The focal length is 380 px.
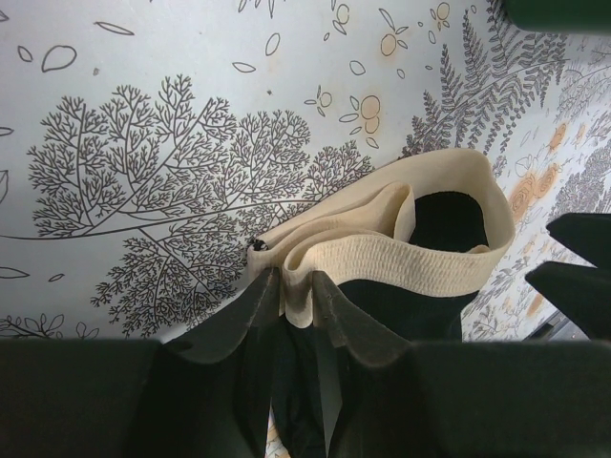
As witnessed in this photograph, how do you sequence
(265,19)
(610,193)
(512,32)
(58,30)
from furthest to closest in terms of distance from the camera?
1. (610,193)
2. (512,32)
3. (265,19)
4. (58,30)

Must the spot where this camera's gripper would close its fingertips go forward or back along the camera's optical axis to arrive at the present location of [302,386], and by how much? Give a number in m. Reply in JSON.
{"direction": "forward", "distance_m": 0.042}

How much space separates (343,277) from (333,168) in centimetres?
4.6

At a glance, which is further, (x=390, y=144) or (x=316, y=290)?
(x=390, y=144)

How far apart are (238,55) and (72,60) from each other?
45 mm

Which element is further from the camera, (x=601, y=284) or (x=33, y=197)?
(x=601, y=284)

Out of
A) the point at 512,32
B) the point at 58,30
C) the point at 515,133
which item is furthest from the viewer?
the point at 515,133

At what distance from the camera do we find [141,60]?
9.7 centimetres

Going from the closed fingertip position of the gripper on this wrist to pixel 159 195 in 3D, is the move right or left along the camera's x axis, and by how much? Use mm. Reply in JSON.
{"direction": "left", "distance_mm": 41}

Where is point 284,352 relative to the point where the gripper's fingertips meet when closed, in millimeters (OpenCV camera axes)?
(-5, 39, 29)

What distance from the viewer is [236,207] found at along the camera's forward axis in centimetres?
13.3

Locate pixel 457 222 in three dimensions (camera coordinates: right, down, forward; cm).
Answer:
(8.1, -0.5, 18.9)

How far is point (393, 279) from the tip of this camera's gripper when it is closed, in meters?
0.04

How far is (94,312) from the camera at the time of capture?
0.385ft

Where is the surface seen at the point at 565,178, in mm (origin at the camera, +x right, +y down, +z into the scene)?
(238, -48, 328)

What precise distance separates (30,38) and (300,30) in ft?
0.24

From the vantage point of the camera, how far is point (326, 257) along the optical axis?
0.15 m

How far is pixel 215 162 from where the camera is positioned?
0.399ft

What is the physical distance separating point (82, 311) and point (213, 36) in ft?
0.30

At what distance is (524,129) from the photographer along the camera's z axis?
0.795 feet

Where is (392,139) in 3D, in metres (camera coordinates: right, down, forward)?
(0.043, -0.042, 0.169)

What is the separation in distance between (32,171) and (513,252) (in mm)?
343

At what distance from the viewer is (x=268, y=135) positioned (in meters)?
0.13

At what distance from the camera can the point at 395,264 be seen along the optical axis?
0.518ft

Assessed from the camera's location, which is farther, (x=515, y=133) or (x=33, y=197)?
(x=515, y=133)

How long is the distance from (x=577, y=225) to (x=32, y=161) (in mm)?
197

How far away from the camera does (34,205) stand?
0.10m
